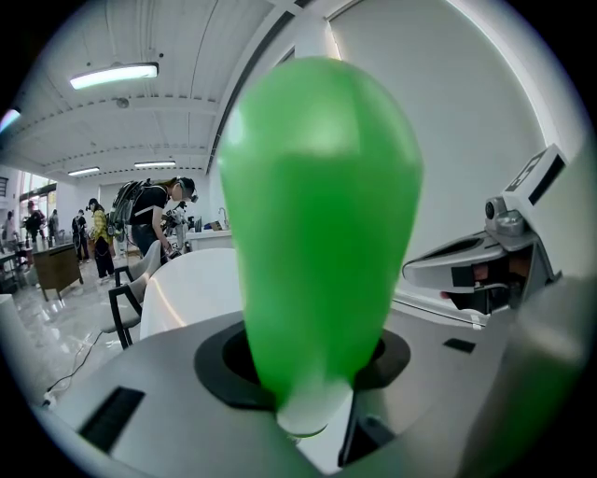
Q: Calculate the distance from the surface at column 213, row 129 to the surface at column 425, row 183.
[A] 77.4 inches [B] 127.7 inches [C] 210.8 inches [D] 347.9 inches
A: B
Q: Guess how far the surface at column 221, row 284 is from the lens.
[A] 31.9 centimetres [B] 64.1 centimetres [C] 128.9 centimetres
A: B
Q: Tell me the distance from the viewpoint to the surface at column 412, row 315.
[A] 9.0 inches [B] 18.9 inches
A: B
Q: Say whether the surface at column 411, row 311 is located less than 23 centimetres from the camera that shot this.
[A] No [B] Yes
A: A
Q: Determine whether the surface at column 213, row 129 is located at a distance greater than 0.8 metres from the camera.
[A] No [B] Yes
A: B
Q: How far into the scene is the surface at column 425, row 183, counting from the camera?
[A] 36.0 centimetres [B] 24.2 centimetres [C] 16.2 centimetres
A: A
